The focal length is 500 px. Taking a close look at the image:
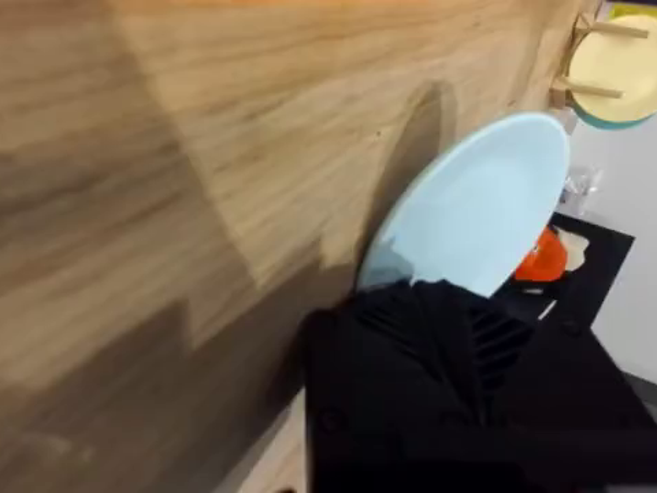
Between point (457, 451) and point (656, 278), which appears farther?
point (656, 278)

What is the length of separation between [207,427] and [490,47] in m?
0.221

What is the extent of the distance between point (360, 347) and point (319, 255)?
0.031m

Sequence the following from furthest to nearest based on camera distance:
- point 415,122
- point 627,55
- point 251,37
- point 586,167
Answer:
point 586,167, point 627,55, point 415,122, point 251,37

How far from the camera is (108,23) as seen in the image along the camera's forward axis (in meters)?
0.059

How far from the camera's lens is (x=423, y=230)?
0.189 metres

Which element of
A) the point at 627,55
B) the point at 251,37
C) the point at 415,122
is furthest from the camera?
the point at 627,55

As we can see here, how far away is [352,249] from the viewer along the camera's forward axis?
164 mm

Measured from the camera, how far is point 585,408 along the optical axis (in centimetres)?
13.6

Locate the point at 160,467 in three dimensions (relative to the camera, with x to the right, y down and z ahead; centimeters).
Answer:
(-3.7, 4.9, 10.7)

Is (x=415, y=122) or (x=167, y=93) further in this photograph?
(x=415, y=122)

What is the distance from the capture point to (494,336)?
16.5 centimetres

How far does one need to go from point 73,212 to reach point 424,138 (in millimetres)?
161

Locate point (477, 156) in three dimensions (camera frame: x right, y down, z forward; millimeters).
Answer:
(52, -32, 181)

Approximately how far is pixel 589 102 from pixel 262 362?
0.591 metres

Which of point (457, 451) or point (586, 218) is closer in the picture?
point (457, 451)

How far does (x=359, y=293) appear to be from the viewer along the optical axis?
0.177m

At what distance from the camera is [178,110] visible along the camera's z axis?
0.245 ft

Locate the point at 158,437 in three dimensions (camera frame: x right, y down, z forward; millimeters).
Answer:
(-36, 40, 101)

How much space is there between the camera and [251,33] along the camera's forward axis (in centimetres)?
8.4

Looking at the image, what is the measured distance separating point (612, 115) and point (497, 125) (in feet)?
1.651

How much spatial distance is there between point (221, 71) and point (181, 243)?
30 mm

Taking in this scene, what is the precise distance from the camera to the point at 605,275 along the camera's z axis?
2142 mm
